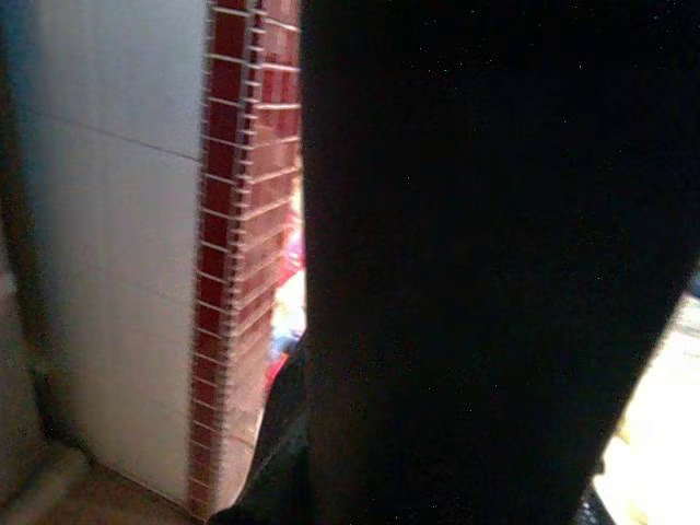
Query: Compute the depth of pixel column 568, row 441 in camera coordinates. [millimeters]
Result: 65 millimeters
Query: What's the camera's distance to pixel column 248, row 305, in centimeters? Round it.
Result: 66 centimeters
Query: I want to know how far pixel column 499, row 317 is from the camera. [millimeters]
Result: 61 millimeters
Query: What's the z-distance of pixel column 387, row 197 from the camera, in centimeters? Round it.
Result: 6 centimeters
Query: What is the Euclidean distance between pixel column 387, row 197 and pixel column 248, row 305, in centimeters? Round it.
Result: 63 centimeters
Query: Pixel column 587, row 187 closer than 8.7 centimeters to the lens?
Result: Yes
